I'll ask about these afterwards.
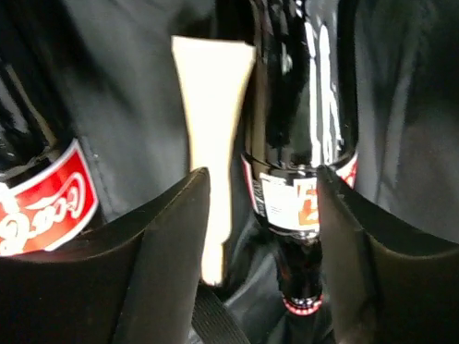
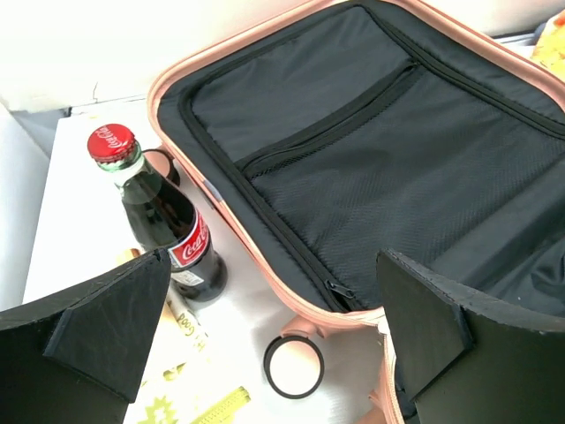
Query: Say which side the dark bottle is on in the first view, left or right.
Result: right
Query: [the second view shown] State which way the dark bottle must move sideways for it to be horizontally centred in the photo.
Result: right
